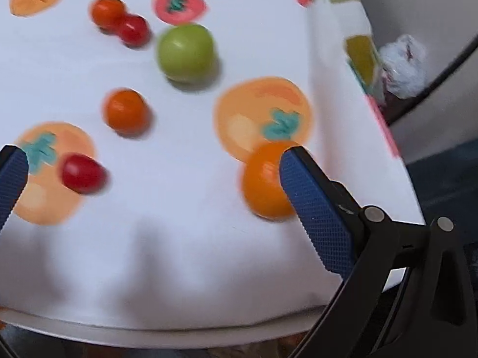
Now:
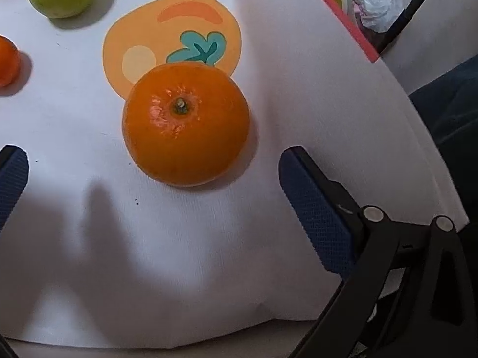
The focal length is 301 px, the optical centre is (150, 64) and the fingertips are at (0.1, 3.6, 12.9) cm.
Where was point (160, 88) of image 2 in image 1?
[272, 157]
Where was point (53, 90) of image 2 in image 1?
[175, 140]
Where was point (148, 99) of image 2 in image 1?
[267, 166]
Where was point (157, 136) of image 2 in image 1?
[269, 190]
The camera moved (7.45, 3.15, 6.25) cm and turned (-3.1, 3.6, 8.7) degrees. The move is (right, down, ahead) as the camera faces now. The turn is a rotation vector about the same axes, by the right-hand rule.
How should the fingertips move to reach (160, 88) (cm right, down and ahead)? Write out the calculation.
Match in image 1: (272, 157)
Lens distortion: too large to triangulate
Depth ≈ 12.7 cm
Right of the camera = (x - centre x) * depth / focal length = (160 - 150) * 12.7 / 301 = 0.4 cm
Down from the camera = (y - centre y) * depth / focal length = (88 - 64) * 12.7 / 301 = 1.0 cm
From the fingertips = (right, down, depth) - fingertips = (0.4, 1.0, 12.7) - (0.1, 3.6, 12.9) = (0.3, -2.6, -0.2) cm
Would closing now pinch that exact spot? no
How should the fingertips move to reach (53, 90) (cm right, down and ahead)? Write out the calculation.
Match in image 1: (175, 140)
Lens distortion: small
Corrected for the turn = (175, 140) rotated by (3.1, -3.6, -8.7) degrees = (166, 120)
Shift in x = 166 - 53 = 113 px
Pixels from centre = 166 - 150 = 16 px
Depth = (focal length * move right - pixels from centre * move ahead) / shift = (301 * 7.45 - 16 * 6.25) / 113 = (2242.45 - 100) / 113 = 2142.45 / 113 = 19.0 cm
Right of the camera ≈ -6.4 cm
Down from the camera ≈ 1.7 cm
From the fingertips = (right, down, depth) - fingertips = (-6.4, 1.7, 19.0) - (0.1, 3.6, 12.9) = (-6.5, -1.9, 6.1) cm
Would closing now pinch that exact spot? no
